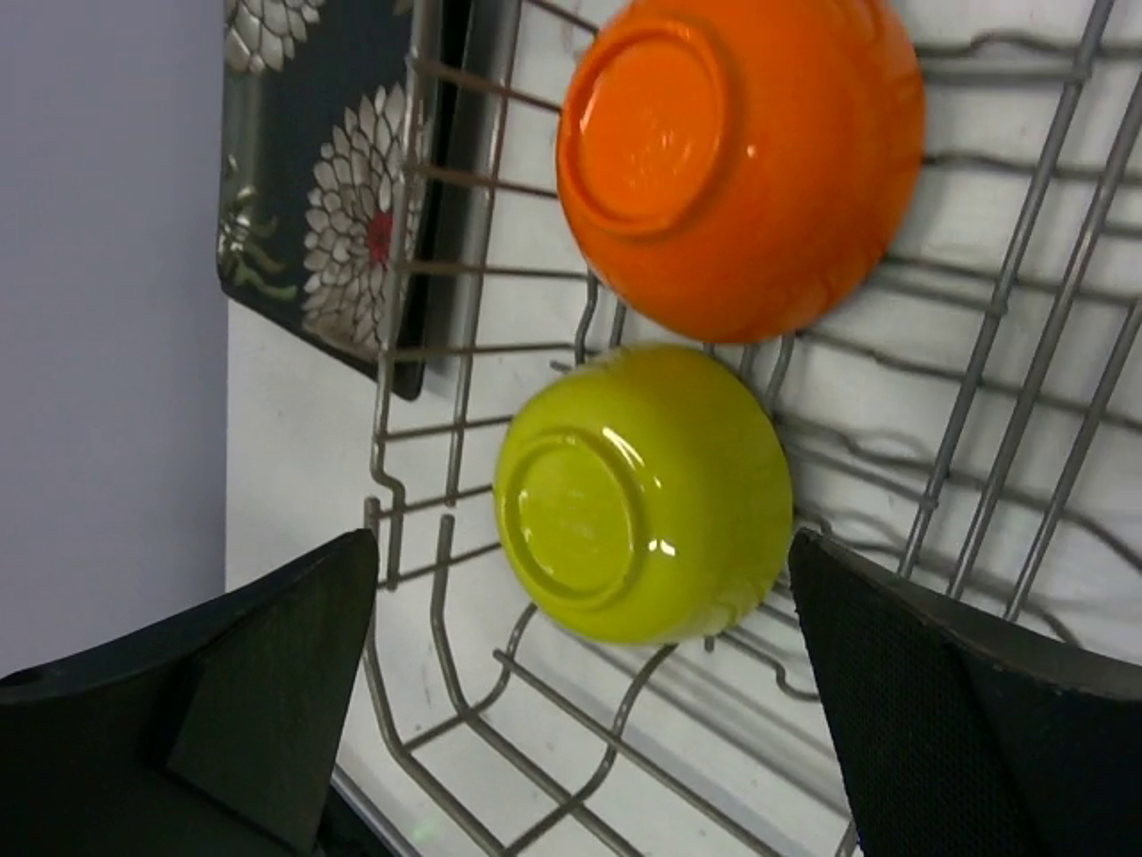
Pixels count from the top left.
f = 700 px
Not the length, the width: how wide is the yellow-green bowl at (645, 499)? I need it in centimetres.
~10.0 cm

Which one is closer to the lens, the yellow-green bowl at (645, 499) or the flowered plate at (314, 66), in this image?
the yellow-green bowl

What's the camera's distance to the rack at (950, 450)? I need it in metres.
~0.205 m

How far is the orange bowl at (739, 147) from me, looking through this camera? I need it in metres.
~0.174 m

